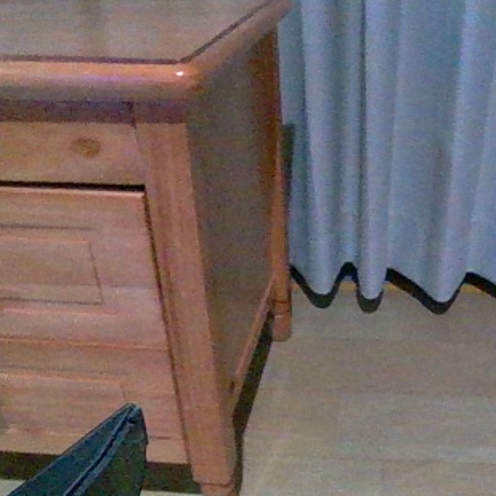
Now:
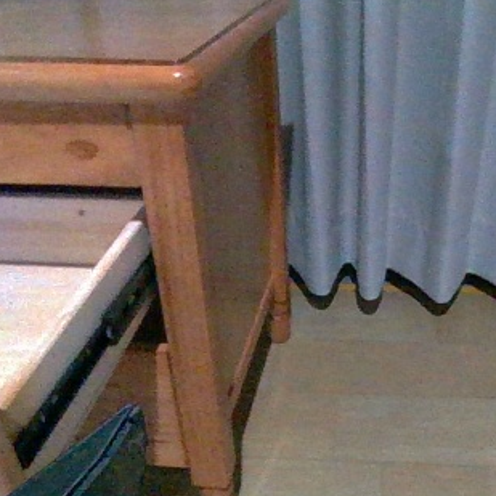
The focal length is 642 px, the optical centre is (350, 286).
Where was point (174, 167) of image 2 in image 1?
[176, 165]
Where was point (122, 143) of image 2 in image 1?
[126, 141]
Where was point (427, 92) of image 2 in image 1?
[428, 91]
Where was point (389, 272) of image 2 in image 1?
[389, 270]
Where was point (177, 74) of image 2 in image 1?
[180, 73]
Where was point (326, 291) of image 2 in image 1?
[327, 289]
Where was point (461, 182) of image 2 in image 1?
[461, 181]
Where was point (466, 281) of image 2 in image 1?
[466, 280]
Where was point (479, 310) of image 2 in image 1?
[479, 309]
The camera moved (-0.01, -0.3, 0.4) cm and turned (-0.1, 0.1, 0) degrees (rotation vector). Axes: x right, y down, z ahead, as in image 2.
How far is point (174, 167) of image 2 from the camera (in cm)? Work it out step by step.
Match in image 1: (176, 165)
Lens distortion: small
With the camera's turn undone = (176, 165) rotated by (0.1, -0.1, 0) degrees = (175, 164)
Disparity in y = 164 - 167 = -3 px, too small to triangulate
Estimated depth ~ 44.8 cm
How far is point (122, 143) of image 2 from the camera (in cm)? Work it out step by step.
Match in image 1: (126, 141)
Lens distortion: small
With the camera's turn undone = (126, 141) rotated by (0.1, -0.1, 0) degrees = (125, 140)
Disparity in x = 125 - 122 = 3 px, too small to triangulate
Estimated depth ~ 44.3 cm
